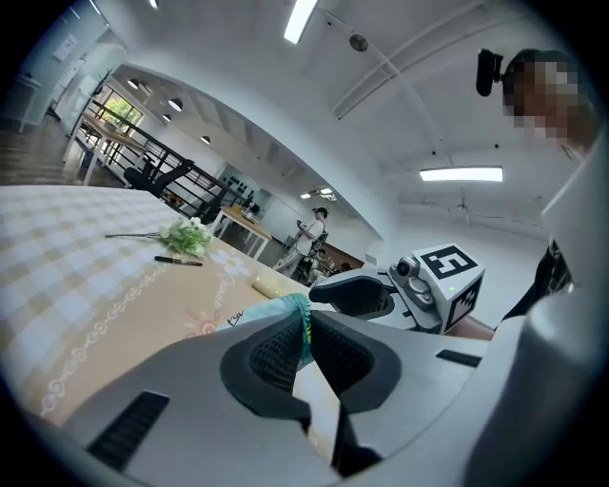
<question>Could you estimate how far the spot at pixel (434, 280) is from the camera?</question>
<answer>about 12.4 cm</answer>
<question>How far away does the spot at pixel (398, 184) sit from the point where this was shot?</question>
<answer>about 317.4 cm</answer>
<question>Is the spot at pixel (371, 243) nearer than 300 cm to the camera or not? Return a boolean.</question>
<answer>false</answer>
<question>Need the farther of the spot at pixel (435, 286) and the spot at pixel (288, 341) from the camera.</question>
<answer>the spot at pixel (435, 286)</answer>
